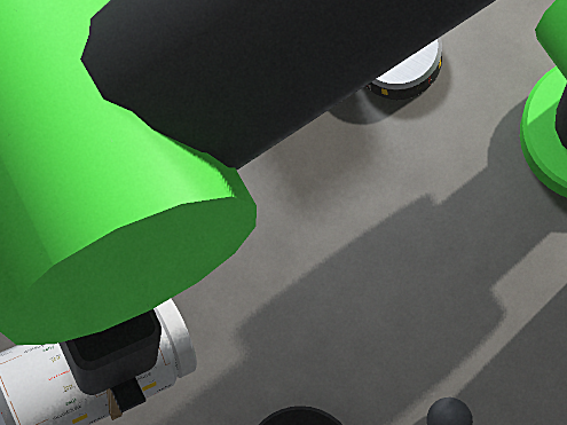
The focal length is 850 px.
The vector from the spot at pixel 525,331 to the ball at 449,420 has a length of 114 mm.
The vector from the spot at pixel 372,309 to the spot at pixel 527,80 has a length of 269 mm.
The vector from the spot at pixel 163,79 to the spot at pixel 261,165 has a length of 553 mm.
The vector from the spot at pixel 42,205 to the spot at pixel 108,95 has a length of 44 mm.
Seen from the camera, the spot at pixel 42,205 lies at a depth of 279 mm.
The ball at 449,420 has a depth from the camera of 716 mm.
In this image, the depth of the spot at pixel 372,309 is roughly 790 mm.
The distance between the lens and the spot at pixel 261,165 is 844 mm.
